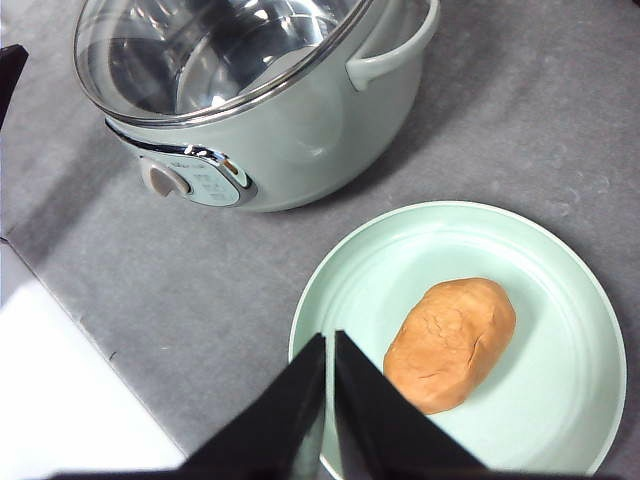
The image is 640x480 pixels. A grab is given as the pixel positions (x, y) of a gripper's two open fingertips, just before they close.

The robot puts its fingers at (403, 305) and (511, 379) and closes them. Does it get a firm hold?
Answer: Yes

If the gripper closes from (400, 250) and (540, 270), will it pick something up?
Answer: No

